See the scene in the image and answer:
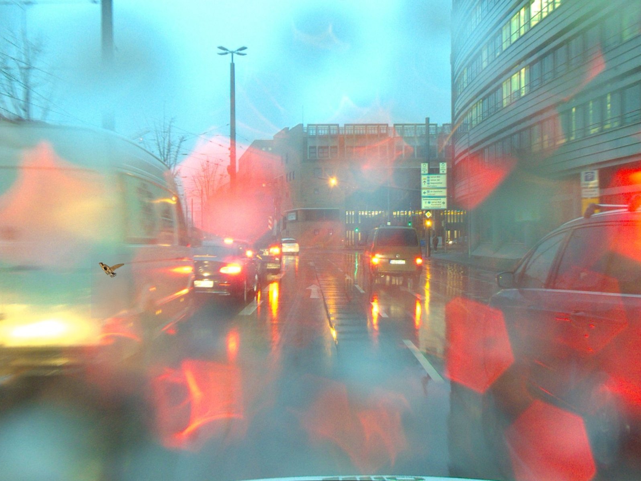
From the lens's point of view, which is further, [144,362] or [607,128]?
[607,128]

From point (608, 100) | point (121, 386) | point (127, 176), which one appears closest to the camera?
point (121, 386)

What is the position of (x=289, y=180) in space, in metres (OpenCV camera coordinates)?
(-1.39, -2.61, 29.47)

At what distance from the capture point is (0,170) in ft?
19.5

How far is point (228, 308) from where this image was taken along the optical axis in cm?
1407

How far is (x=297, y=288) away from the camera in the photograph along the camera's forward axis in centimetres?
2954

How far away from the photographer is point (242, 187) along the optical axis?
96.6 feet

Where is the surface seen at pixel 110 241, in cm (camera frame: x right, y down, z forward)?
(-193, 1, 603)

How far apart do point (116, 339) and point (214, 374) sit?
8015 millimetres

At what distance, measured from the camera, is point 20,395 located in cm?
580

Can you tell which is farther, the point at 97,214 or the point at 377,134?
the point at 377,134

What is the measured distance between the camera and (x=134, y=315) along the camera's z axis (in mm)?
6084

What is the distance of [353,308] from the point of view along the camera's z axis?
21.4 m

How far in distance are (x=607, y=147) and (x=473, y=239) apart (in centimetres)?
985

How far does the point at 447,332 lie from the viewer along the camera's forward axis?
183ft

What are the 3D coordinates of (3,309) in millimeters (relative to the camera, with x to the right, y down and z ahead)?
(-2838, 589, 5891)

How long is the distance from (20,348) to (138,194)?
178cm

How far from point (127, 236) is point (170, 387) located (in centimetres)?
143

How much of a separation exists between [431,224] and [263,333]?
1173 inches

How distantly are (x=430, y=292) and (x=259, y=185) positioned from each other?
30009mm

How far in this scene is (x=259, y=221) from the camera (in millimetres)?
29567

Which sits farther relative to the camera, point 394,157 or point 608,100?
point 394,157

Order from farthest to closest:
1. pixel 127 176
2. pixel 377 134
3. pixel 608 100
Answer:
pixel 377 134 → pixel 608 100 → pixel 127 176
